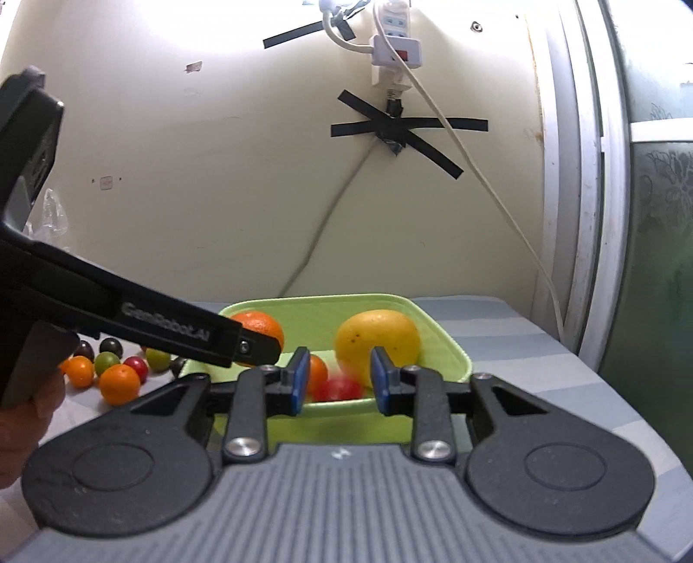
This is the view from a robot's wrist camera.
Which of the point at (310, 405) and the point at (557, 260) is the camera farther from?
the point at (557, 260)
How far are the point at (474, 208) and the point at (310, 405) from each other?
I'd say 42.2 cm.
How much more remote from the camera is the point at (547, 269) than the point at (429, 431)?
38.0 cm, approximately.
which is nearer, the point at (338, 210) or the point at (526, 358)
That's the point at (526, 358).
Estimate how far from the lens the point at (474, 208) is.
45.3 cm or so.
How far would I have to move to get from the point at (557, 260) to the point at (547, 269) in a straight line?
That's roughly 2.6 cm.
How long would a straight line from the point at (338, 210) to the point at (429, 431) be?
I'd say 42.4 cm.
